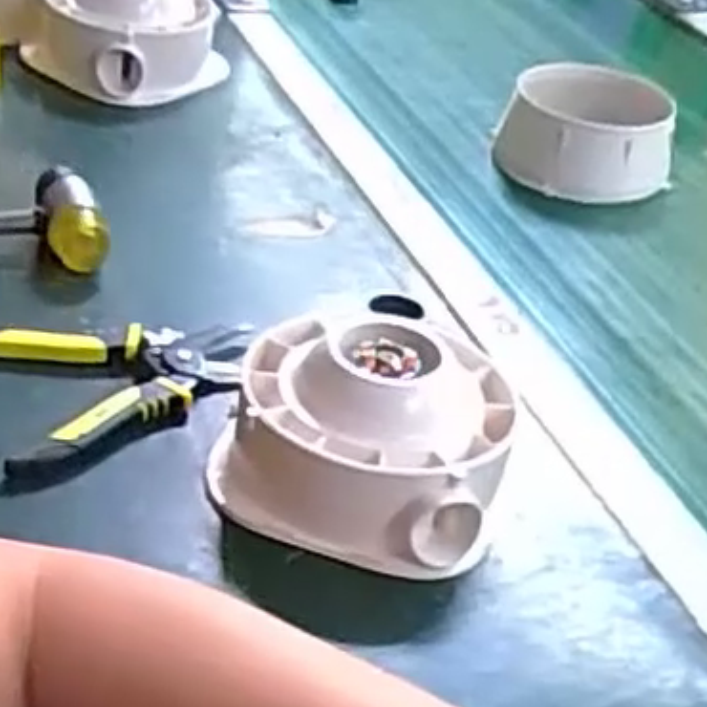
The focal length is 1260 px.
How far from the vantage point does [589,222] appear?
35.15 inches

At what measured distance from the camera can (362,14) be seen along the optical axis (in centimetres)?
117.1

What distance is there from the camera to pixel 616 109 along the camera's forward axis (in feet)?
3.095

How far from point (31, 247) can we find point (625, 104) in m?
0.452

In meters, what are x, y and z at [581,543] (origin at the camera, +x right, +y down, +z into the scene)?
(0.105, 0.088, 0.585)

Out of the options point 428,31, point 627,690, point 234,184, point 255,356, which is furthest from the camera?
point 428,31

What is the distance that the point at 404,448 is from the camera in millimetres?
551

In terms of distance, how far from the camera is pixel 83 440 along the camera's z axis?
579mm

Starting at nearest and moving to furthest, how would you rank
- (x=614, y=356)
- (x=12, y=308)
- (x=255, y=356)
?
(x=255, y=356)
(x=12, y=308)
(x=614, y=356)

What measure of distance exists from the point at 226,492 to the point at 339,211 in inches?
11.92

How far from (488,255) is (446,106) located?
254 mm

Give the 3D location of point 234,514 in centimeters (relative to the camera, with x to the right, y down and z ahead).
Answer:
(-5.4, 7.3, 56.6)

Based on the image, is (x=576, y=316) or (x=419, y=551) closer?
(x=419, y=551)

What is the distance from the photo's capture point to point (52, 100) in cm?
92.3

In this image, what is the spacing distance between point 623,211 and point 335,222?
0.717 ft

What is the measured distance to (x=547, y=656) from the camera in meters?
0.525

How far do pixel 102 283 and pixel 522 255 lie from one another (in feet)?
0.909

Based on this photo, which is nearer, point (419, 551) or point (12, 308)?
point (419, 551)

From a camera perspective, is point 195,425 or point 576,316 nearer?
point 195,425

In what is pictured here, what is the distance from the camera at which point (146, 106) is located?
0.921 m

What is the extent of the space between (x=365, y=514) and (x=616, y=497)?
0.466ft

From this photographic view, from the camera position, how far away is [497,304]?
2.497 ft

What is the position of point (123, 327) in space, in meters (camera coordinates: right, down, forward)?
(-0.120, -0.014, 0.656)
